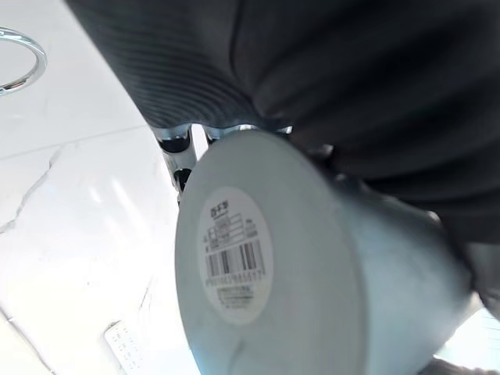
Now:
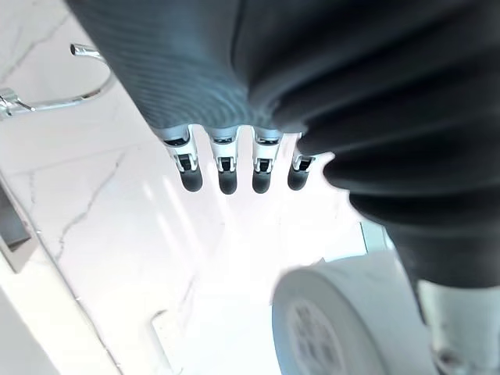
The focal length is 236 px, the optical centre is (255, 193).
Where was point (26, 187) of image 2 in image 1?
out of view
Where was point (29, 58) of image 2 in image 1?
out of view
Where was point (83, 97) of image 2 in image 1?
[5, 88]
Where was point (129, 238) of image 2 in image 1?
[70, 246]
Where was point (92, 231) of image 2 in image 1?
[24, 241]
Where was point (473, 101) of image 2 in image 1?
on the gripper
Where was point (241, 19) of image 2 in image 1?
on the gripper
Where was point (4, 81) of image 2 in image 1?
out of view
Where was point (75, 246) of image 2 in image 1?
[4, 260]
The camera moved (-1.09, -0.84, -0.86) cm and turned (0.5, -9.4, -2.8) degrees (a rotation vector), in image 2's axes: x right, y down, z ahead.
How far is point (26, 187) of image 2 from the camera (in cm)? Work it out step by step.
In image 1: out of view, so can't triangulate
Depth by eye ≈ 56.7 cm
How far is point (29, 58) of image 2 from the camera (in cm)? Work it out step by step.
In image 1: out of view, so can't triangulate
Depth by eye ≈ 55.4 cm
